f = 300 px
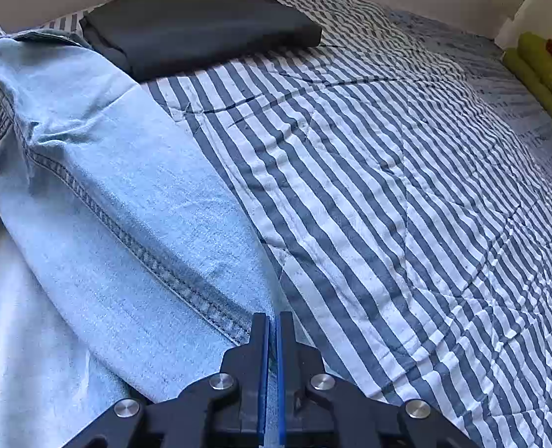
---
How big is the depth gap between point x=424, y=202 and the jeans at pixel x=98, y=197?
About 4.8 in

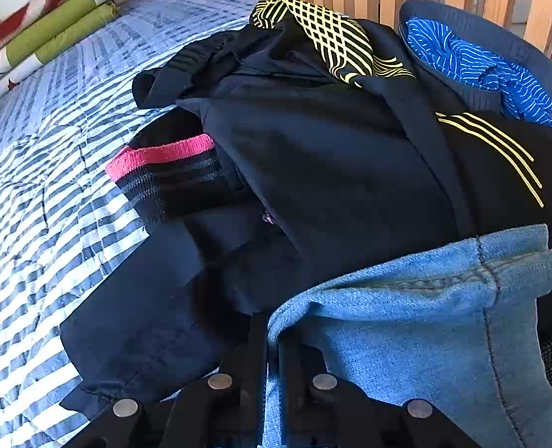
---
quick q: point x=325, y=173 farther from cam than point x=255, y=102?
No

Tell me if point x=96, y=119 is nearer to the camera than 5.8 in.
No

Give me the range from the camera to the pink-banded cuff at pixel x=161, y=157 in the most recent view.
About 6.3 in

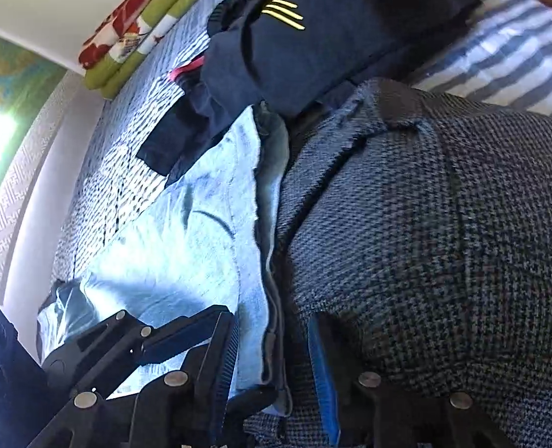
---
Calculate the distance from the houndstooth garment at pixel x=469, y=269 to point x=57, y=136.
About 66.5 in

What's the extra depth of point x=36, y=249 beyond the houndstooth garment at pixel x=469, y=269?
About 33.8 in

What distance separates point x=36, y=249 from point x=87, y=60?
About 35.9 in

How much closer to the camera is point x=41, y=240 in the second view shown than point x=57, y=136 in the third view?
39.5 in

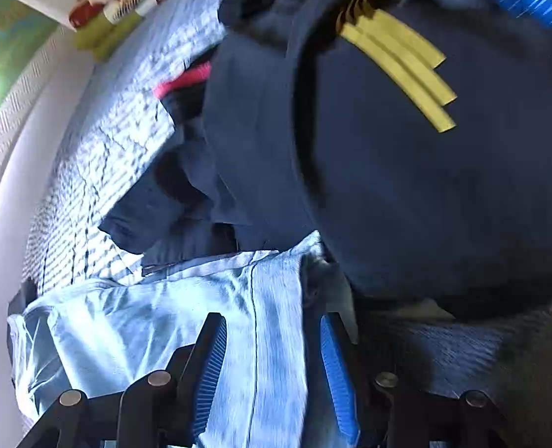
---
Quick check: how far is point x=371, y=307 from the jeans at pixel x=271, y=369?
About 2.0 in

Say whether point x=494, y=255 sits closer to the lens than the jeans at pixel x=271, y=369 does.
Yes

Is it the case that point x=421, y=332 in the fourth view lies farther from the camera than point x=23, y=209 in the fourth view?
No

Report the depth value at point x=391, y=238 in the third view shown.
About 3.8 in

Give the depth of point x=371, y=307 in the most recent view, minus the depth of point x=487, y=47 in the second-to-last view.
-1.0 in

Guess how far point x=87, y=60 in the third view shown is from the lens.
About 44.1 in

